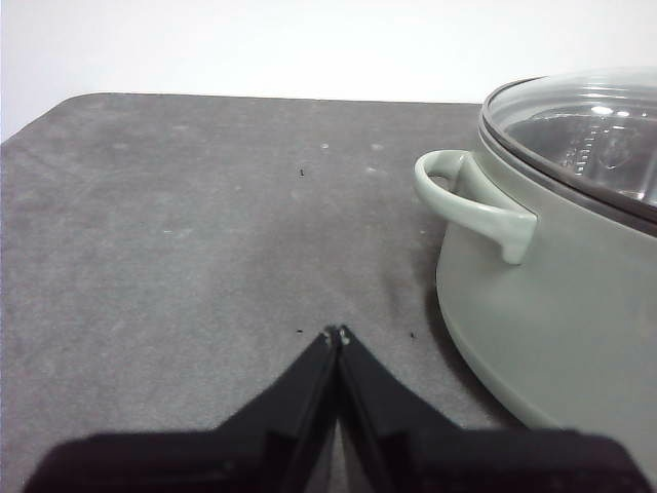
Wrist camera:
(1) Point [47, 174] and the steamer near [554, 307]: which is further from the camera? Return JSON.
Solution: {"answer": "point [47, 174]"}
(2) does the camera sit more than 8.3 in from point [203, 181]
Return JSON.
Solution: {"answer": true}
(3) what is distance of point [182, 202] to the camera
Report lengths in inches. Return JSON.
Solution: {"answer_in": 17}
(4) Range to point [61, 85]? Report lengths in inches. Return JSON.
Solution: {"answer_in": 28}
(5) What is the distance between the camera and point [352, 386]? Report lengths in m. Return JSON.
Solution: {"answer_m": 0.09}
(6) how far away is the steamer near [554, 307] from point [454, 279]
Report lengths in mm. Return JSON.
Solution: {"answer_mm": 69}
